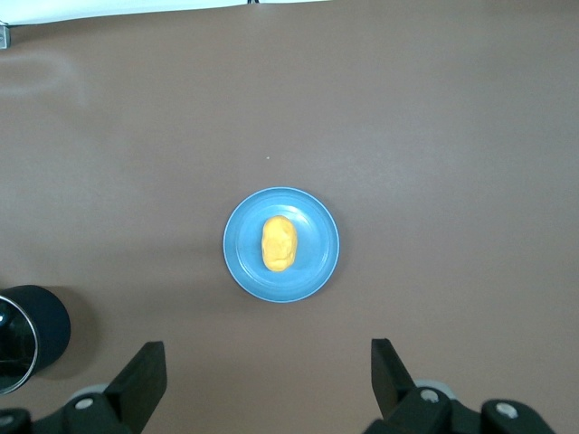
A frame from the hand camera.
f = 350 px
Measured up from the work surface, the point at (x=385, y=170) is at 0.0 cm.
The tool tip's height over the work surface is 45.3 cm.
